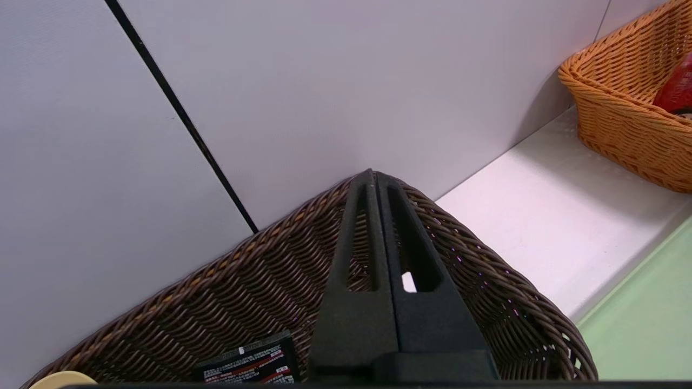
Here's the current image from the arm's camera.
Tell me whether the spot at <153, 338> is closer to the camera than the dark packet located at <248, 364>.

yes

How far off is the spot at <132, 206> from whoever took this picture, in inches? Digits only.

7.4

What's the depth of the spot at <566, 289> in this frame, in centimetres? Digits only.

29.2

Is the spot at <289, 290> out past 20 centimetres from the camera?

yes

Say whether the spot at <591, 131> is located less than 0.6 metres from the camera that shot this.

yes

